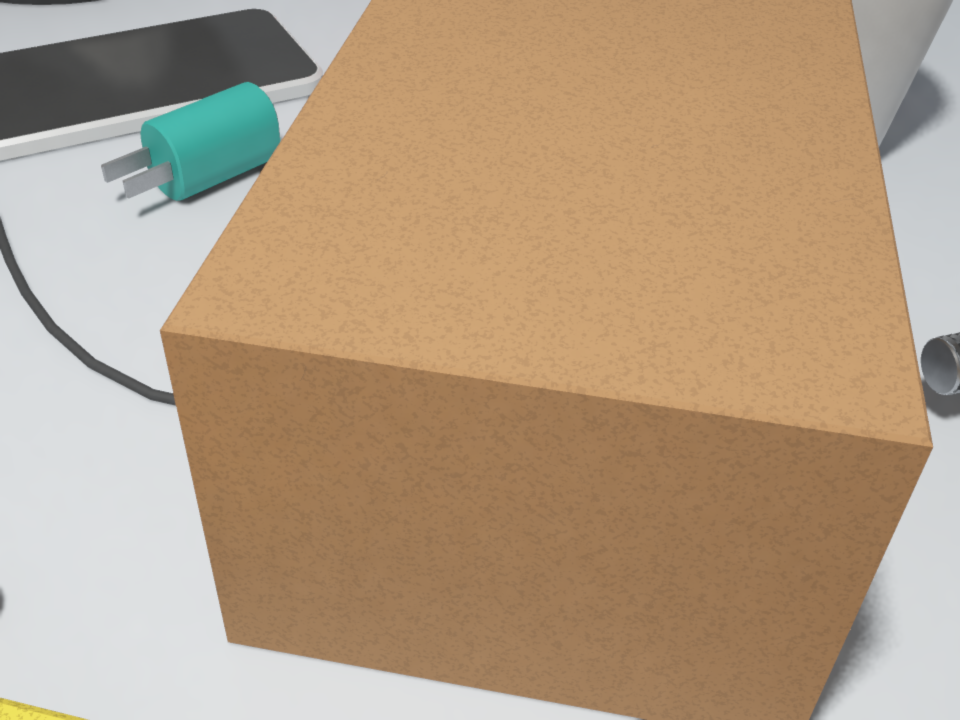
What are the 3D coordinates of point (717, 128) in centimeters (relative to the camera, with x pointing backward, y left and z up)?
(-22.8, -5.1, 4.9)

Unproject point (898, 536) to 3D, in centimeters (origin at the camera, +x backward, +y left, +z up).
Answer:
(-26.4, -10.3, -4.4)

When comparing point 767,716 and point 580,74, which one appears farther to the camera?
point 580,74

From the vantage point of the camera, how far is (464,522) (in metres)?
0.192

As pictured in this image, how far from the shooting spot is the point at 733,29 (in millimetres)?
266

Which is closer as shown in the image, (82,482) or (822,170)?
(822,170)

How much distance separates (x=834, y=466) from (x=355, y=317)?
0.263ft

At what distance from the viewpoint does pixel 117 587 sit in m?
0.245

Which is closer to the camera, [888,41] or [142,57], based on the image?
[888,41]

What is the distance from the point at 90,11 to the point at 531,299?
1.210 feet

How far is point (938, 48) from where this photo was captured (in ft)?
1.545

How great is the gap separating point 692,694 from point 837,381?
79 mm

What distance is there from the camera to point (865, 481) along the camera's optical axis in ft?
0.550

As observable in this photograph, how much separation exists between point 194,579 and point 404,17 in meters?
0.145

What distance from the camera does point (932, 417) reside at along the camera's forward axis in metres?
0.296

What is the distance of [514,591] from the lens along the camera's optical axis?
20.3 cm

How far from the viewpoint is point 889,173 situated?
391 millimetres
